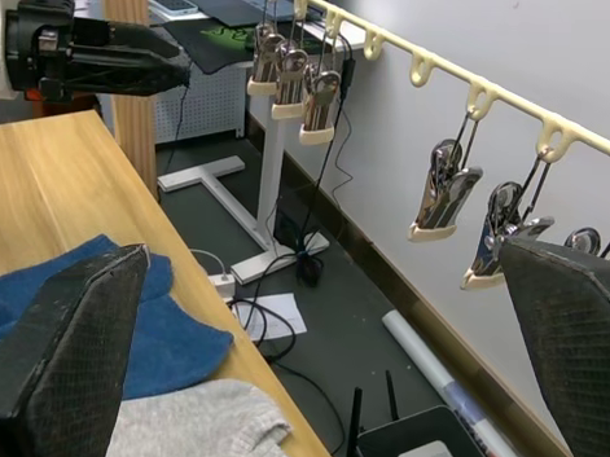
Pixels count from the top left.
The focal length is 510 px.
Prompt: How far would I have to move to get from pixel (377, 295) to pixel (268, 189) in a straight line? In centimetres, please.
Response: ~38.6cm.

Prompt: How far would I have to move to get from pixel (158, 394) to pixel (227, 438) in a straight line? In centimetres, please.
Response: ~6.2cm.

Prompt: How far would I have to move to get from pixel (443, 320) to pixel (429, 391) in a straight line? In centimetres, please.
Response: ~16.5cm.

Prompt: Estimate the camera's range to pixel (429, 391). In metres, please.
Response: ~1.109m.

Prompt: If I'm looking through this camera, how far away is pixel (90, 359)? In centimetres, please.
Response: ~7.6cm.

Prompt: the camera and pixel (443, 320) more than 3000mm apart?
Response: No.

